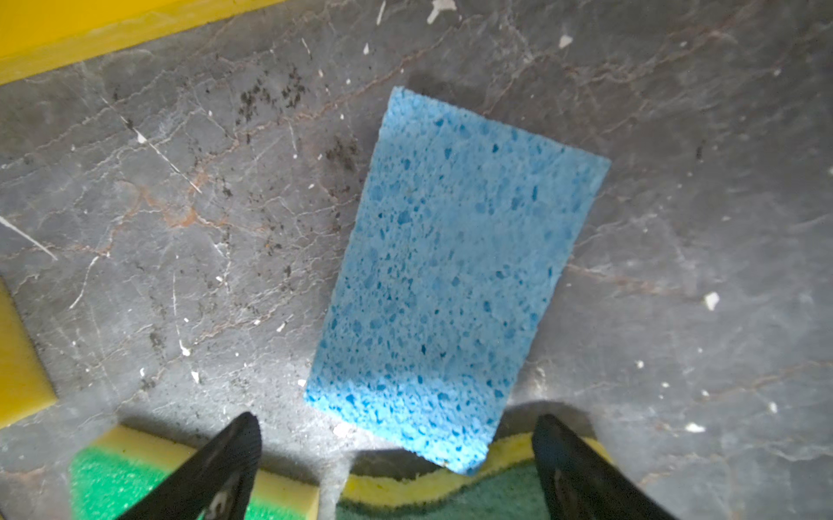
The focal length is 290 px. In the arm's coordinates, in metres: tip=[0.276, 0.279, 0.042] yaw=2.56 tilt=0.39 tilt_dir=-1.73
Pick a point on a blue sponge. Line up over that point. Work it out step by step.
Blue sponge: at (478, 196)
Spot straight below the gripper: (403, 390)
Gap right in the picture ~ 0.027 m
Gap up in the picture ~ 0.070 m
Picture right, in the arm's axes = (cos(yaw), sin(yaw)) = (cos(2.56), sin(2.56)) = (-0.836, 0.549)
Picture up, in the arm's axes = (-sin(yaw), cos(yaw)) = (-0.549, -0.836)
Move = gap right * picture right + gap up * picture up = 0.027 * (-0.836, 0.549) + 0.070 * (-0.549, -0.836) = (-0.061, -0.044) m
New position = tip + move = (0.276, 0.279) + (-0.061, -0.044) = (0.215, 0.235) m
Length of the move = sqrt((-0.061)**2 + (-0.044)**2) = 0.075 m
Already lined up (within 0.02 m)? 0.075 >= 0.02, so no
